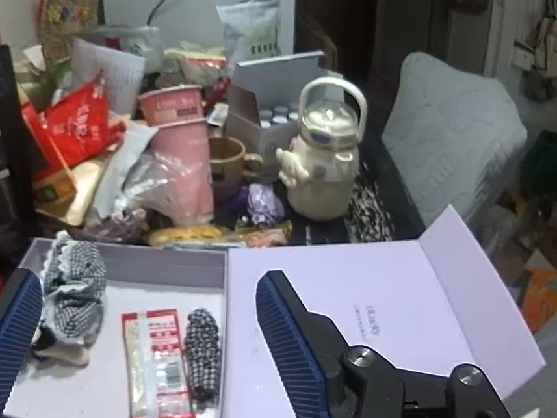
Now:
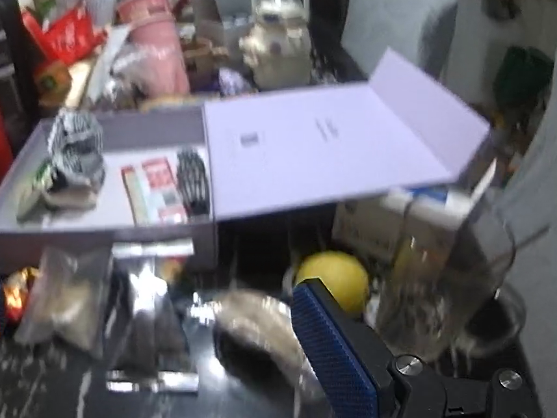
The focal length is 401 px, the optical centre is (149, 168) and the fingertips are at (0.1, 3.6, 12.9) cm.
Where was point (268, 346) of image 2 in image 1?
out of view
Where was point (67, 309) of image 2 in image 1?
out of view
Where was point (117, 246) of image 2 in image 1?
out of view
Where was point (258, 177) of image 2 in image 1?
[276, 398]
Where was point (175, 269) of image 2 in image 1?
out of view
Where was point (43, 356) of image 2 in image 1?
out of view
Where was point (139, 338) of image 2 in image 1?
out of view
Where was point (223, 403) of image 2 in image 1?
out of view
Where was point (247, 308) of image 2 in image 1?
out of view
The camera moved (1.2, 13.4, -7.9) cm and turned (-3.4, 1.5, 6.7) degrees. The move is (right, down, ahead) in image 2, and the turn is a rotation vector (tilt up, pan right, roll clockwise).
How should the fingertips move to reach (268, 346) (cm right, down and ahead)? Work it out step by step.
Match in image 1: out of view, so can't triangulate
Depth by eye ≈ 24.4 cm
Right of the camera ≈ 8.0 cm
Down from the camera ≈ 12.0 cm
Offset = (right, down, depth) - fingertips = (8.0, 12.0, 24.4) - (0.1, 3.6, 12.9) = (7.9, 8.4, 11.5) cm
Between the fingers? no
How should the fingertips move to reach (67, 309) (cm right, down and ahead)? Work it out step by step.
Match in image 1: out of view, so can't triangulate
Depth by eye ≈ 29.9 cm
Right of the camera ≈ -6.5 cm
Down from the camera ≈ 11.2 cm
Offset = (right, down, depth) - fingertips = (-6.5, 11.2, 29.9) - (0.1, 3.6, 12.9) = (-6.6, 7.6, 17.0) cm
Between the fingers? no
